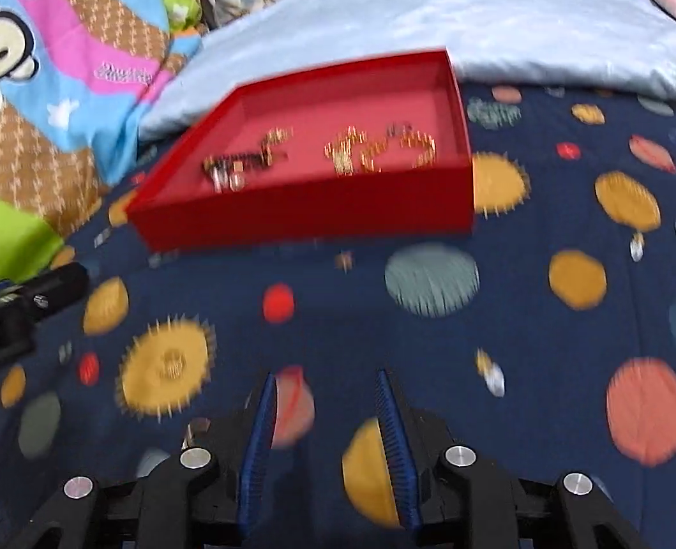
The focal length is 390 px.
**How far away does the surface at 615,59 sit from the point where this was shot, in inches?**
12.6 inches.

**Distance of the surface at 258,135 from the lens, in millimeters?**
401 millimeters.

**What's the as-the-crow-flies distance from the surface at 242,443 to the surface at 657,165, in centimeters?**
34.2 centimeters.

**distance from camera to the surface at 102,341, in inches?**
9.4 inches.

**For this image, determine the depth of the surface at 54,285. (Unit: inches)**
5.3 inches.

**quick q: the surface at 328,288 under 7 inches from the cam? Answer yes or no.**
No.

